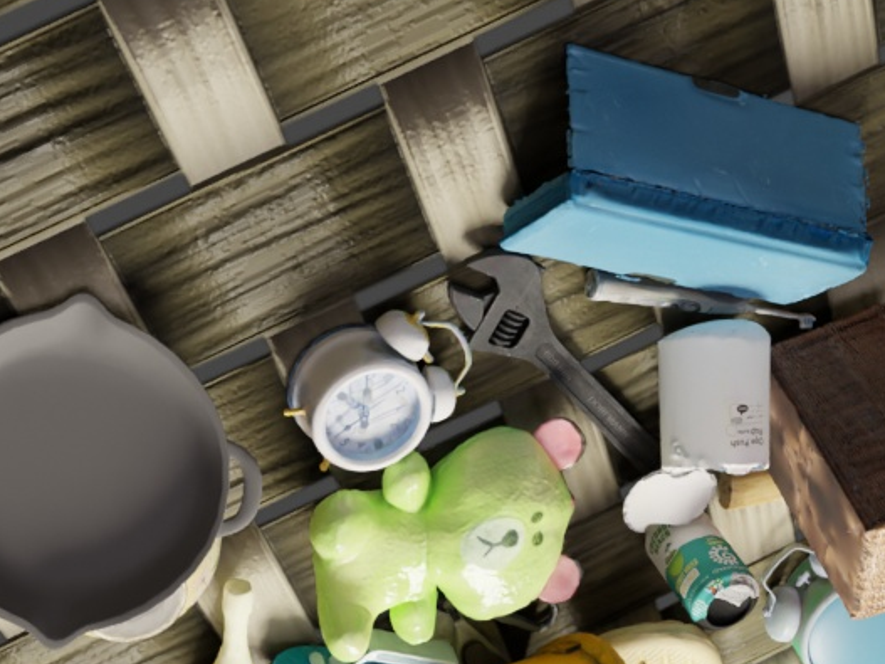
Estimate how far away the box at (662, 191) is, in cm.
99.2
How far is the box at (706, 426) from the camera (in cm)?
108.7
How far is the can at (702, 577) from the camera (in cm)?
115.4
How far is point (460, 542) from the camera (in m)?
1.01
